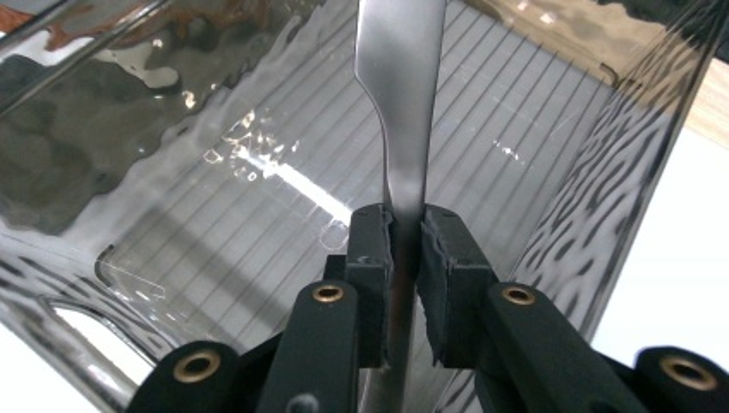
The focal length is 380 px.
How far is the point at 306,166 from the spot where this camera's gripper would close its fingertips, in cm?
7.9

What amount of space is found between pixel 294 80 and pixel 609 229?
0.16m

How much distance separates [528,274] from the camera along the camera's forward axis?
14.8 centimetres

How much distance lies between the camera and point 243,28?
6.45 inches

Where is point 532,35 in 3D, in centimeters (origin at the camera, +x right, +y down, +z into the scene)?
(10.0, -10.2, 22.1)

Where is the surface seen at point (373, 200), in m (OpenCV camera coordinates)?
(0.004, -0.003, 0.173)

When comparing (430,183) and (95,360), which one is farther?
(430,183)

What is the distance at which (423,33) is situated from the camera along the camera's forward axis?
0.08 m

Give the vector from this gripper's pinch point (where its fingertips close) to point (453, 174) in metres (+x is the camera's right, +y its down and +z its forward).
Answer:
(0.035, -0.022, 0.073)

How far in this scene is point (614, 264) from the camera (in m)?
0.10

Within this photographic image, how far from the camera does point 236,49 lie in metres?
0.17

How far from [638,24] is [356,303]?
22.4 centimetres

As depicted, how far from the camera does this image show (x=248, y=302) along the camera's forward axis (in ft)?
0.51

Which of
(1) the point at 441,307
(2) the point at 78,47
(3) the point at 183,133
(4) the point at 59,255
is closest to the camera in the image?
(1) the point at 441,307

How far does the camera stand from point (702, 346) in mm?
163

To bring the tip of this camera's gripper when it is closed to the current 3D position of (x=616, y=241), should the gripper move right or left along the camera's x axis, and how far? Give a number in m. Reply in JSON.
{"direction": "right", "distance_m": 0.060}

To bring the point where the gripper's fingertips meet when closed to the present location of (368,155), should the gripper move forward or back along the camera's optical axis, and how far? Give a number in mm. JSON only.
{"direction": "forward", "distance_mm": 69}

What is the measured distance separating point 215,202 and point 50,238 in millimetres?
68

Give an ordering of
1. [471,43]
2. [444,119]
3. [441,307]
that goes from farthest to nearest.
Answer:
1. [471,43]
2. [444,119]
3. [441,307]

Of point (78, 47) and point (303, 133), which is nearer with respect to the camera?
point (78, 47)

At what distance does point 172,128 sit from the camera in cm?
16.5

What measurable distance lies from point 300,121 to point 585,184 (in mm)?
132

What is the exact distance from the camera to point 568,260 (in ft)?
0.40

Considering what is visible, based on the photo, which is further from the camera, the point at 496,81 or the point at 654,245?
the point at 496,81

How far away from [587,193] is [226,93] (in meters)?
0.16

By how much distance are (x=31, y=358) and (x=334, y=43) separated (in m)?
0.20

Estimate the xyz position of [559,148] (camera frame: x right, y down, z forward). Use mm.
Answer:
(103, -30, 196)
